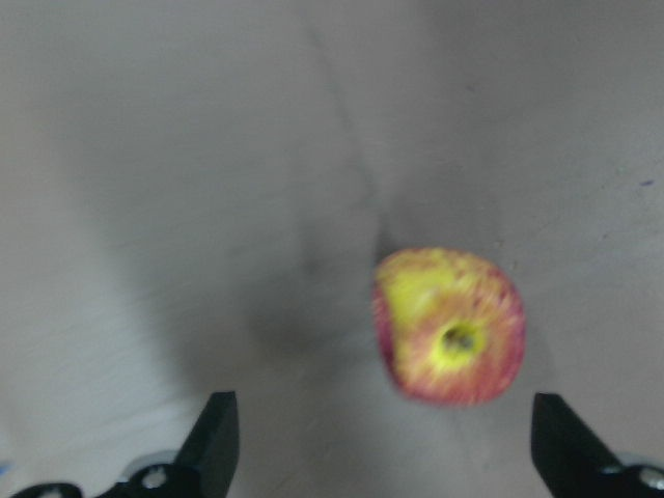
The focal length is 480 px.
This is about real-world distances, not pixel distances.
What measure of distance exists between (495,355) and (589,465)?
0.044 meters

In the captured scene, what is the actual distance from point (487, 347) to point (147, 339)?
0.140m

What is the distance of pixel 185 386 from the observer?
210 millimetres

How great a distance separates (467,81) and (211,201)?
0.116m

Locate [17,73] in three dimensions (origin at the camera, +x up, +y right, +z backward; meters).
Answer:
(0.071, -0.126, -0.190)

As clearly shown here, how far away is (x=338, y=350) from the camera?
210 millimetres

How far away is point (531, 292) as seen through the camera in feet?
0.687

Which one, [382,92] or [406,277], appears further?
[382,92]

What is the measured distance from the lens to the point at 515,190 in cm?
20.4

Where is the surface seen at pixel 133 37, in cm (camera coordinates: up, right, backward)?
(8.4, -8.0, -19.0)

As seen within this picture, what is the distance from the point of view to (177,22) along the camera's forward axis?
19.0 cm

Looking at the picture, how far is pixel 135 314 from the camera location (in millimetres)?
205

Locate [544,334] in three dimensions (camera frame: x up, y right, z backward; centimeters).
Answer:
(-3.7, 9.2, -21.2)

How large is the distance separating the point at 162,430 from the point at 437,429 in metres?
0.122

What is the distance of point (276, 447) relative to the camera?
21.4 cm

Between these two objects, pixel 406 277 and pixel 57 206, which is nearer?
pixel 406 277

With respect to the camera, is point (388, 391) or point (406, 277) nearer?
point (406, 277)

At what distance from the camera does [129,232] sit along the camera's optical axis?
20.0 centimetres

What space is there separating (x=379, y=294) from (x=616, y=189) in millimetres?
121

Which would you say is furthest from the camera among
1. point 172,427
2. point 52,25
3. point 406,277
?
point 172,427

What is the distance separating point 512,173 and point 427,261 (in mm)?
72

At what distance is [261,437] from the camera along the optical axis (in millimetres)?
214

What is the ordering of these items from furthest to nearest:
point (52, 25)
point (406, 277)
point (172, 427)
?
1. point (172, 427)
2. point (52, 25)
3. point (406, 277)
